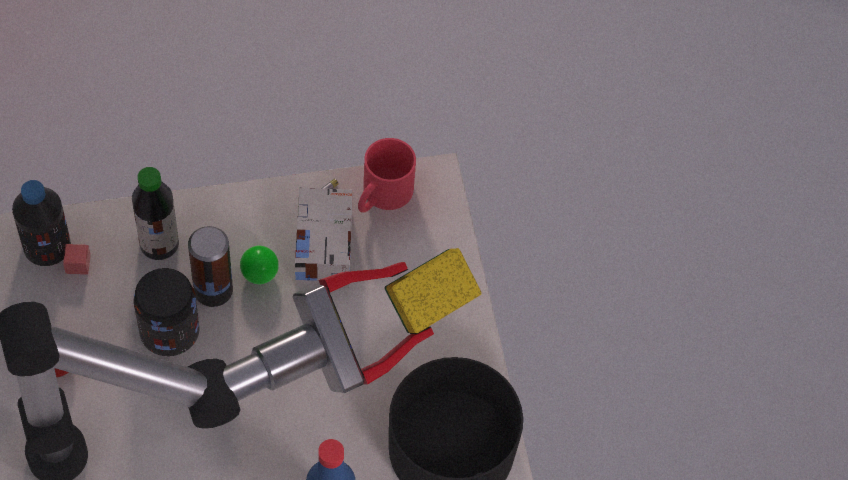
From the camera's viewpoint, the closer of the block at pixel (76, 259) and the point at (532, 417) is the block at pixel (76, 259).
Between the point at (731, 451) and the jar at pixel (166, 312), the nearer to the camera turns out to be the jar at pixel (166, 312).
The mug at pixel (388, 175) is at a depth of 8 feet.
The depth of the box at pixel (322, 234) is 8 feet.
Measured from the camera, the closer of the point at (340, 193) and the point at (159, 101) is the point at (340, 193).
